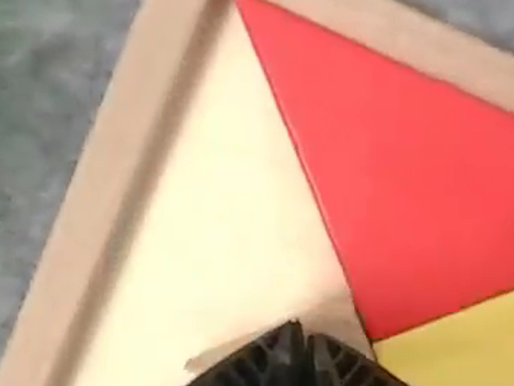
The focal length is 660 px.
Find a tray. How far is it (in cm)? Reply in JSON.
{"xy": [127, 141], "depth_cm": 12.0}
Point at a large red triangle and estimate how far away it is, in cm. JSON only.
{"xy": [445, 171], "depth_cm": 12.2}
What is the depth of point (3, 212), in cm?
13.1
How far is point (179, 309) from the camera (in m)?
0.130
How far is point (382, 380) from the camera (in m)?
0.109
